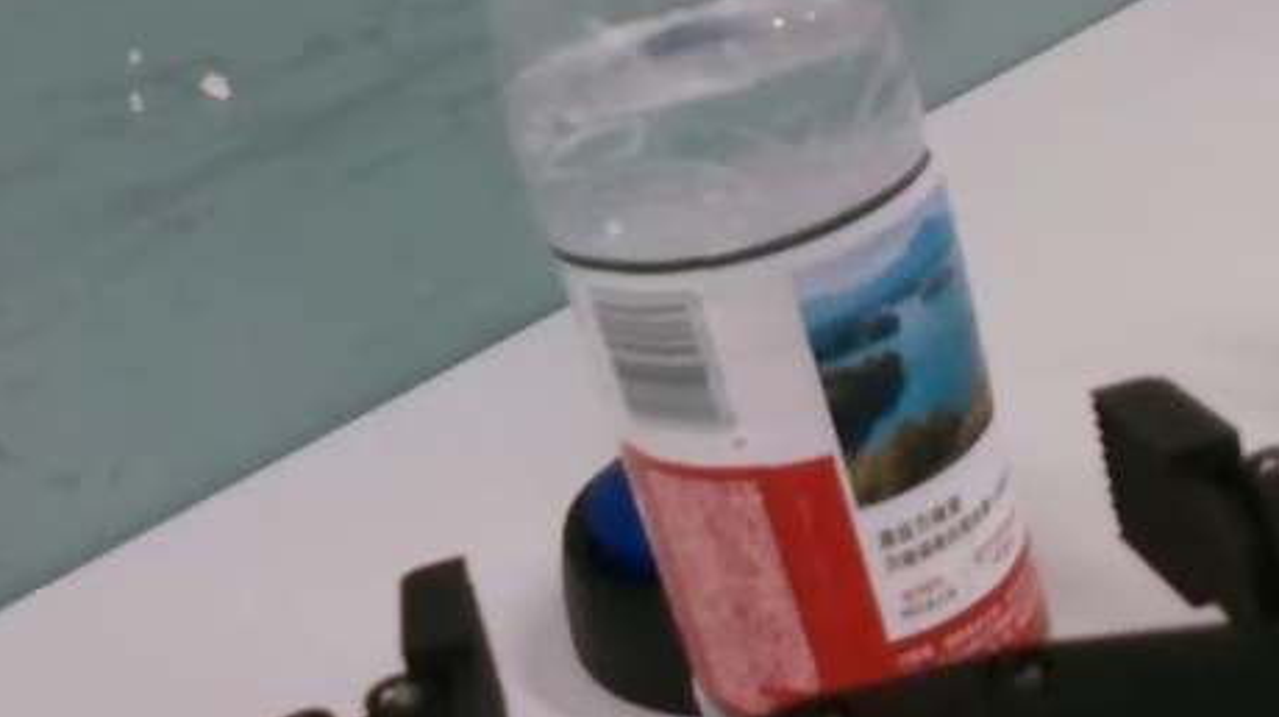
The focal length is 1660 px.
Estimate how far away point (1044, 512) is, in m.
0.397
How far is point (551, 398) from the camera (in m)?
0.541
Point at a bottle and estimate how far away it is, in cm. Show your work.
Location: (710, 90)
Endpoints: (532, 197), (908, 69)
Span in the image = √((908 − 532)² + (197 − 69)²) = 397 px
Actual span ≈ 6.2 cm
Depth = focal length × actual span / span in the image = 1660 × 6.2 / 397 = 25.9 cm
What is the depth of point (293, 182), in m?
0.551
